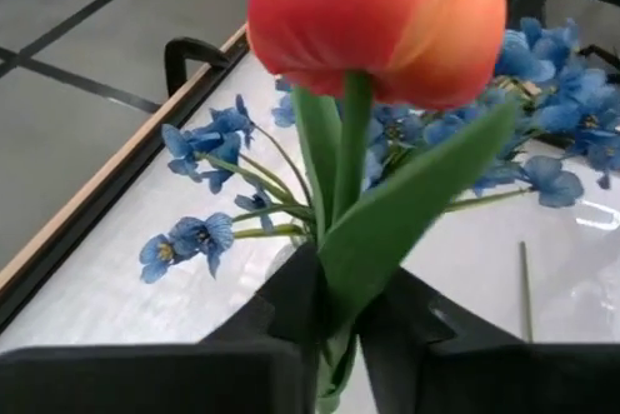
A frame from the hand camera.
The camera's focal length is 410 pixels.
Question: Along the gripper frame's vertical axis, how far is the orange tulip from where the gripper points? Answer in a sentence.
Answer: Offset is 58 mm up.

